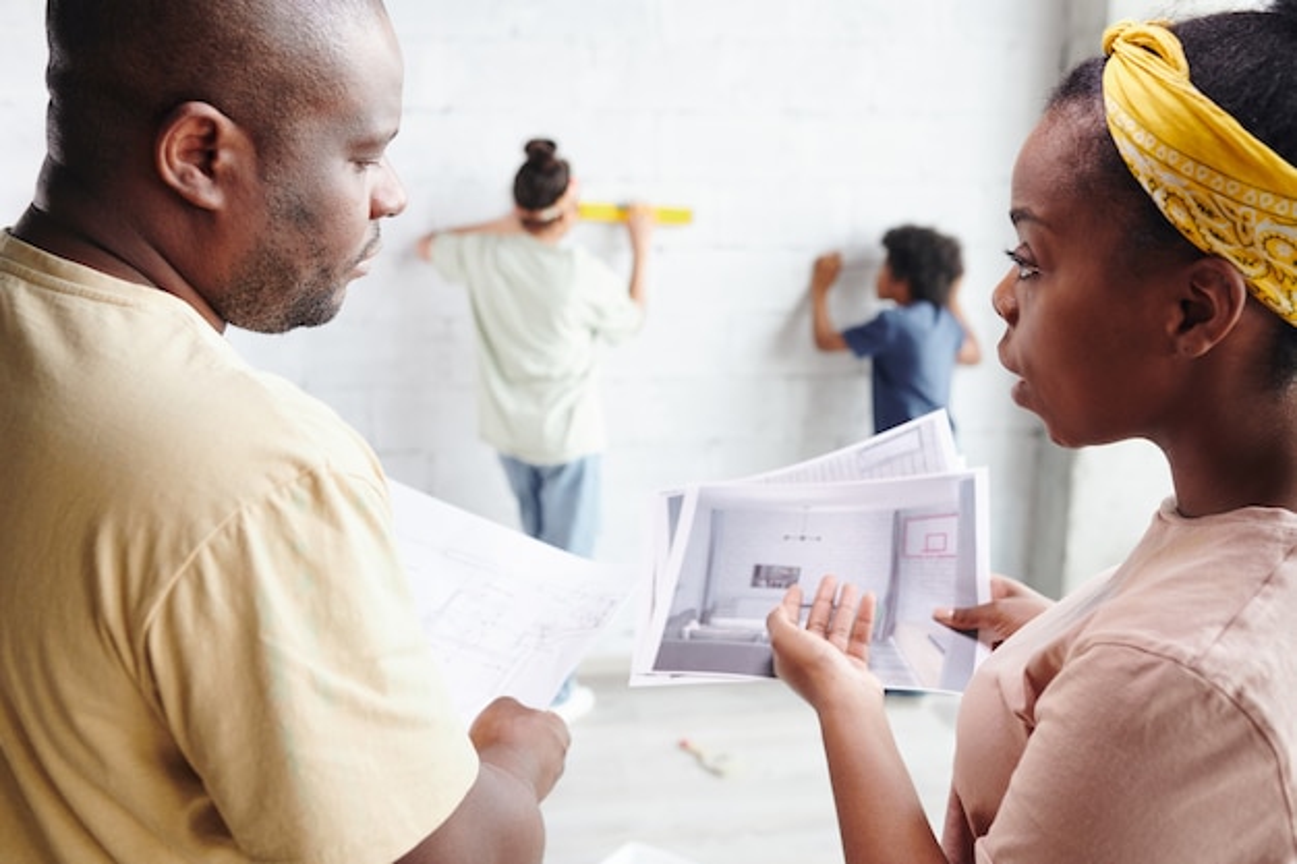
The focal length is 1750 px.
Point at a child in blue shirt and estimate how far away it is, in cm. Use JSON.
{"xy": [906, 326], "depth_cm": 449.4}
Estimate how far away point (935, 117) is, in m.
4.66
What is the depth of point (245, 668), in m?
1.83
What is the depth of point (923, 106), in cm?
463.8
